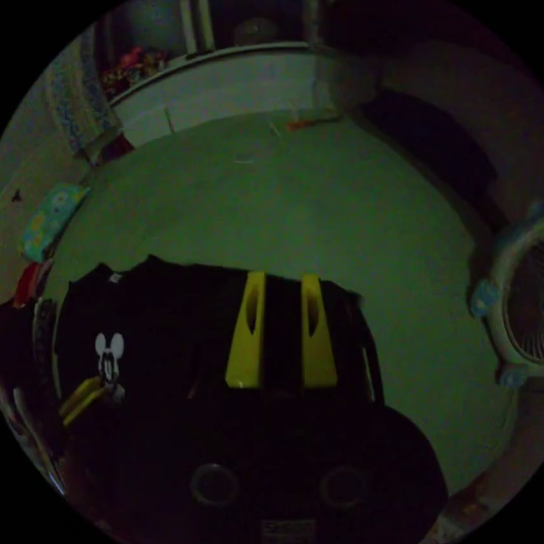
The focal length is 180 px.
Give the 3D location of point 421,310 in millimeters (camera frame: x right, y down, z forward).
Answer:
(343, 85, 320)

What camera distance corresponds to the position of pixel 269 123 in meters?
1.001

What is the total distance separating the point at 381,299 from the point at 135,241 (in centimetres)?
79.0

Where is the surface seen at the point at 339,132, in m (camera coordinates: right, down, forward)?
(0.375, -0.831, 0.838)

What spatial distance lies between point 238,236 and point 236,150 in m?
0.605

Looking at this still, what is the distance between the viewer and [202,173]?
0.714m

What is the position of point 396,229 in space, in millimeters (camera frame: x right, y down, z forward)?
(359, -129, 441)

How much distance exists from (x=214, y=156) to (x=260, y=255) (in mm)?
712

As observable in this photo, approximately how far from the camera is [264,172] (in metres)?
0.644

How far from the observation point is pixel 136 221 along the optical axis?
0.622 meters

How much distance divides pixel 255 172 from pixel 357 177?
387 millimetres

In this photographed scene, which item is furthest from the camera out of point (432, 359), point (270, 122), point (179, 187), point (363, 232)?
point (270, 122)

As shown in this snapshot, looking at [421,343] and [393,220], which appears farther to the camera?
[393,220]

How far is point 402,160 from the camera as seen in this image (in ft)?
2.121

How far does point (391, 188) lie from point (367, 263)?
0.385 meters

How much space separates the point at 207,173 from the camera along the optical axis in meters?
0.703

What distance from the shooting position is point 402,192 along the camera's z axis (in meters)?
0.523

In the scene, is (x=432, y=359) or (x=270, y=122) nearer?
(x=432, y=359)

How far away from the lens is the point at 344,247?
42.7 centimetres

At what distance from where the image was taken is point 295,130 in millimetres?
884

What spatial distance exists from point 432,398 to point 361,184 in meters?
0.672

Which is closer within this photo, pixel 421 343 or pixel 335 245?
pixel 421 343

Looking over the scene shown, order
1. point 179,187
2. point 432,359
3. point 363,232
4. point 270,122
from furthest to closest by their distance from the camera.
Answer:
point 270,122 → point 179,187 → point 363,232 → point 432,359
